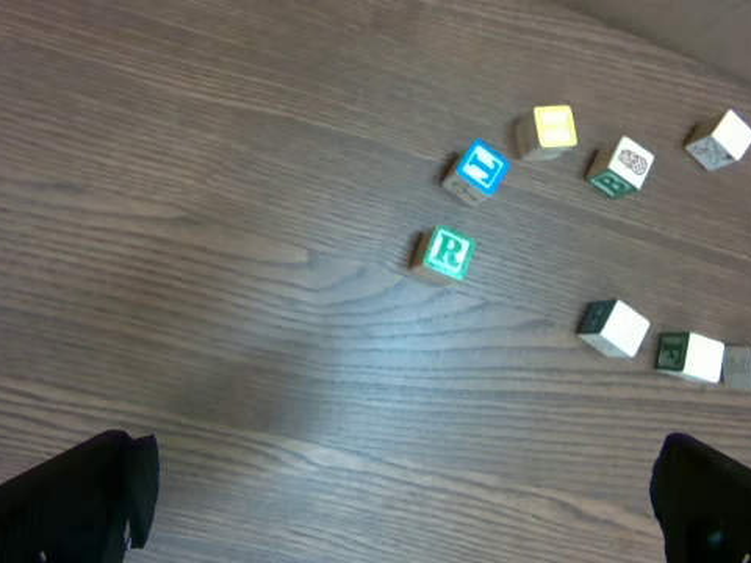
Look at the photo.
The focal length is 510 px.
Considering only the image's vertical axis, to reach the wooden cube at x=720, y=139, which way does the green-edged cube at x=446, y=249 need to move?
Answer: up
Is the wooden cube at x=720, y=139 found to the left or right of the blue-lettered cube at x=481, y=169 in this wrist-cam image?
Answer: right
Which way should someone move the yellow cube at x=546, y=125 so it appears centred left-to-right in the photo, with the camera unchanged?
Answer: left
